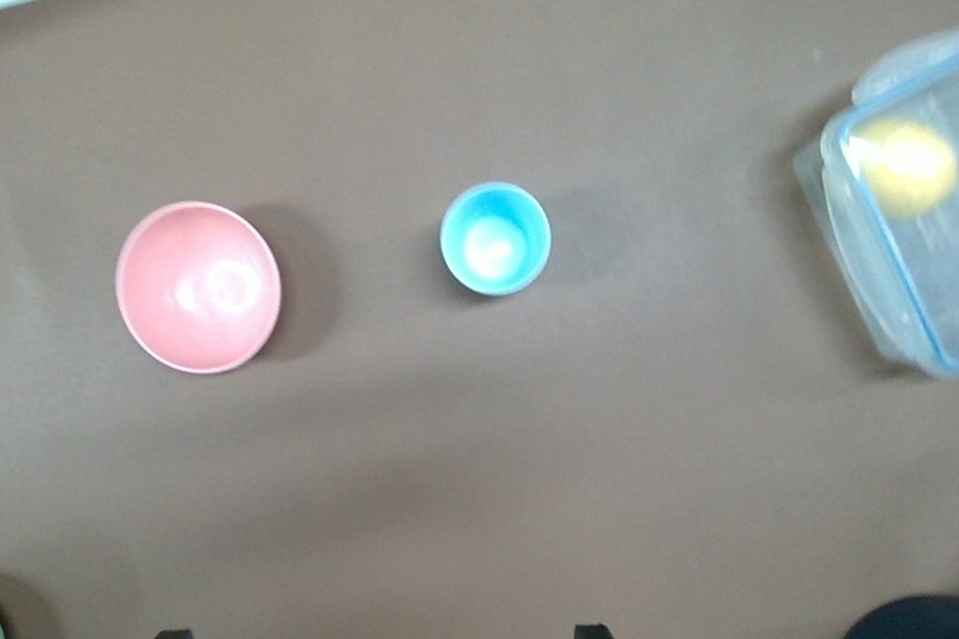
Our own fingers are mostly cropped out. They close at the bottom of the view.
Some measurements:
**Question:** Question for the scene: gripper goes 80 centimeters ahead in its facing direction — is the blue bowl at (495,227) still beyond it?
**Answer:** no

**Question:** The blue bowl at (495,227) - right of the hand or not?
**Answer:** yes

